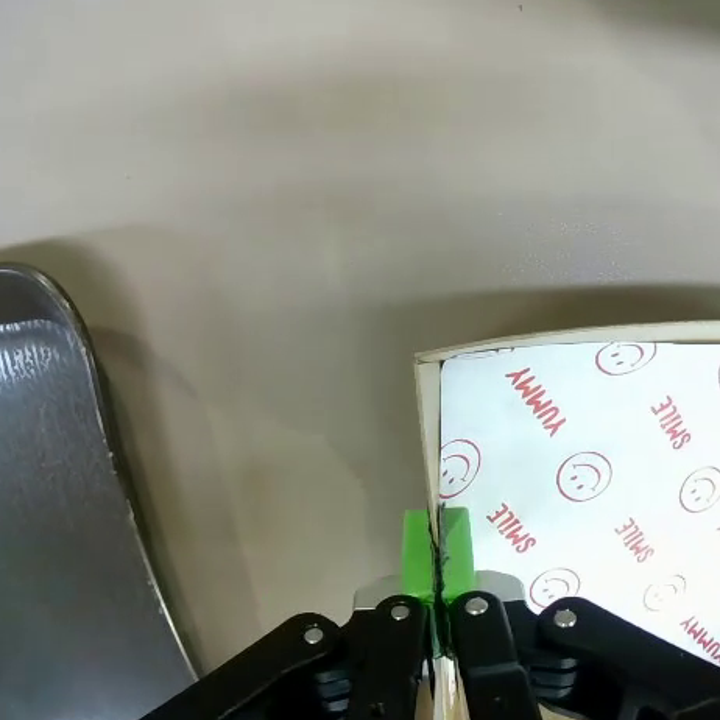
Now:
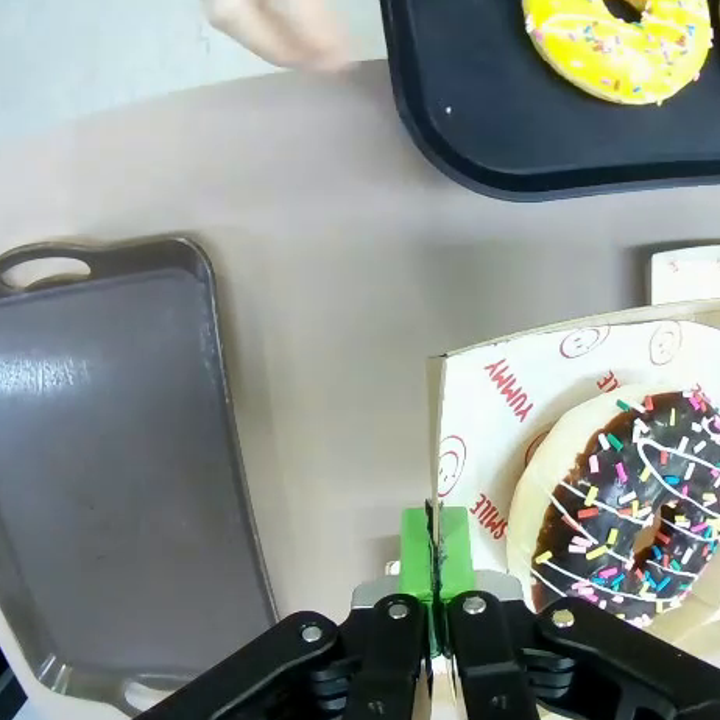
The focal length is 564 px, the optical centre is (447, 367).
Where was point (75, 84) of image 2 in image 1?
out of view
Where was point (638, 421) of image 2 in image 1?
moved
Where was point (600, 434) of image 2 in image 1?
moved
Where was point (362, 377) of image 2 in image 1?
hidden
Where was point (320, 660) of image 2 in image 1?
on the gripper
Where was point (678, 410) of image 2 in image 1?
moved
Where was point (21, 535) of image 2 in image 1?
out of view
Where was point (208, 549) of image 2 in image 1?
out of view
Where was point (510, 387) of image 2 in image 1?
moved
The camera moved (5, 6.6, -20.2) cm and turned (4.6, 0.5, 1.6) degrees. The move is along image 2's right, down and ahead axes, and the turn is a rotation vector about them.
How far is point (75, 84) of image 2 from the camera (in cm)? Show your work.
In image 1: out of view, so can't triangulate
Estimated depth ≈ 31.7 cm
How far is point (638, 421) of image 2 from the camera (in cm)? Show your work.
In image 1: it moved, so can't triangulate
Estimated depth ≈ 15.6 cm
